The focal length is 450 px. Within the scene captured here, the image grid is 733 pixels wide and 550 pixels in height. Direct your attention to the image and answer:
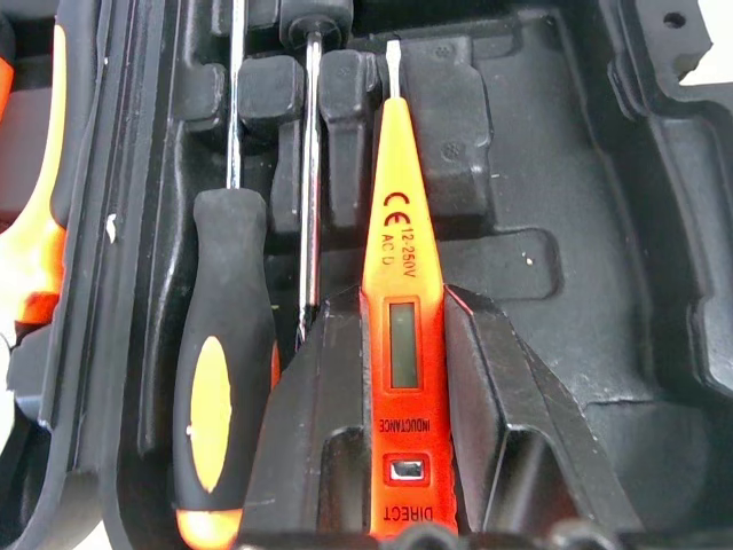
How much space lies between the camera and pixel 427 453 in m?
0.084

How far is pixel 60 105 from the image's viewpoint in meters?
0.122

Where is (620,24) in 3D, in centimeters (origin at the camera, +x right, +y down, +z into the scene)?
(6.4, -6.3, 11.2)

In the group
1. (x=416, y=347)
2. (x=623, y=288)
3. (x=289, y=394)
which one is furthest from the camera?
(x=623, y=288)

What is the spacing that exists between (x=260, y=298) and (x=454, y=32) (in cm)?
10.0

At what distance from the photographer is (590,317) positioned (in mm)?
110

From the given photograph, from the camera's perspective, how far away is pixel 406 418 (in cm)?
8.5

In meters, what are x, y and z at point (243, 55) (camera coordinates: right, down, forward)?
(-0.035, -0.063, 0.129)

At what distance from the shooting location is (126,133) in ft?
0.382

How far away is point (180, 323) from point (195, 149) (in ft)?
0.156

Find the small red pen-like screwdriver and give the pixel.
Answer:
(401,332)

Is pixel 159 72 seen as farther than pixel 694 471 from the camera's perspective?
Yes

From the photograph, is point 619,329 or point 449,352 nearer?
point 449,352

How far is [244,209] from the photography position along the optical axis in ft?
0.359

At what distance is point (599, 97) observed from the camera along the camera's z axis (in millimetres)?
118

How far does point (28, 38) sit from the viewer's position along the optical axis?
0.465ft

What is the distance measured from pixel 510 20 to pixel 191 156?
0.333 feet

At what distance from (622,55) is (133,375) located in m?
0.139
